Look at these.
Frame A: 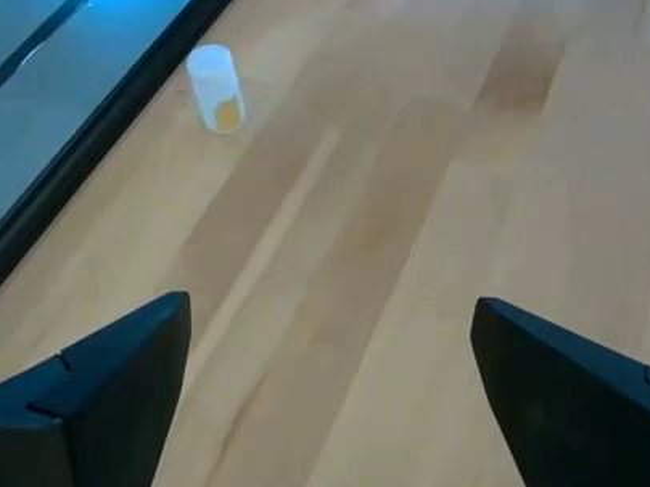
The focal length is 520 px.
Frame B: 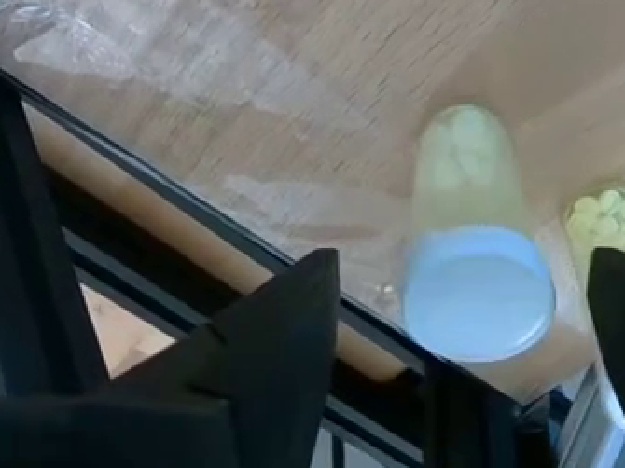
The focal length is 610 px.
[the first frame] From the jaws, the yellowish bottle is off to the left as seen in the photo.
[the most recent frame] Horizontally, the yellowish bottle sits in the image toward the right.
